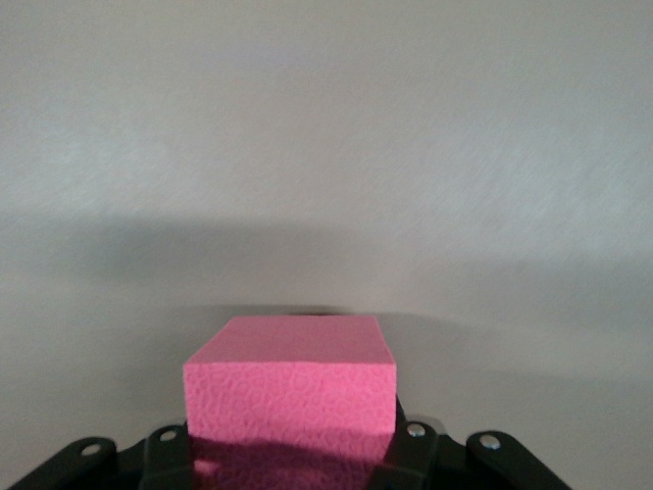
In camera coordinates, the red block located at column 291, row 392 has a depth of 0.11 m.
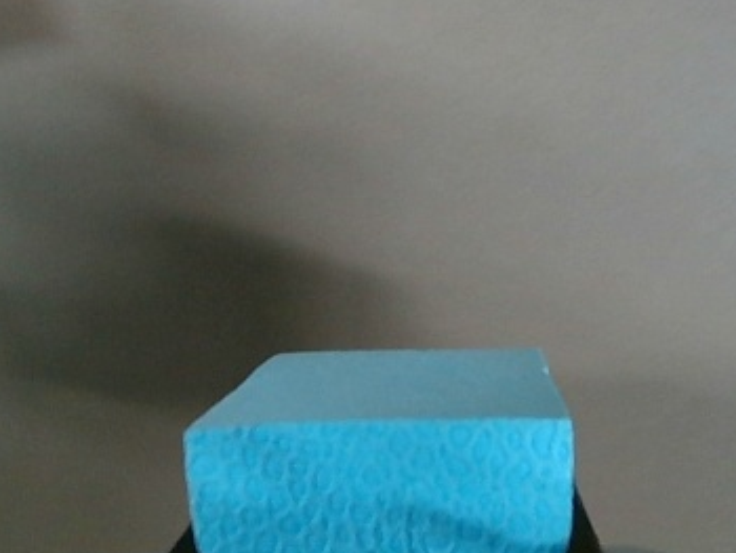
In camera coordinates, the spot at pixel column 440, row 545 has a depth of 0.12 m.
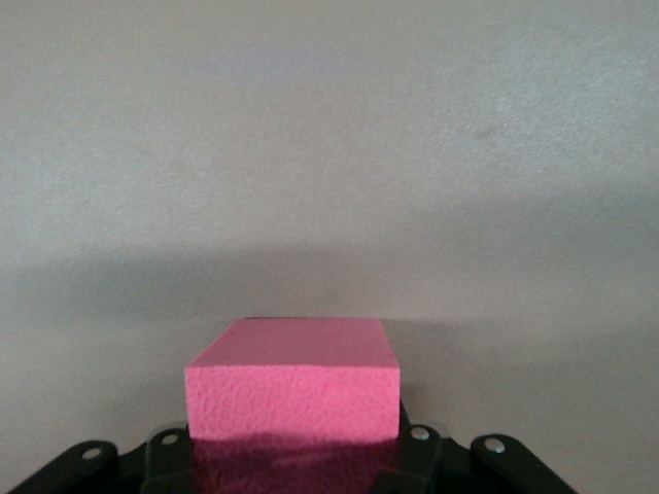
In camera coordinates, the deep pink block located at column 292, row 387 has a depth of 0.11 m.
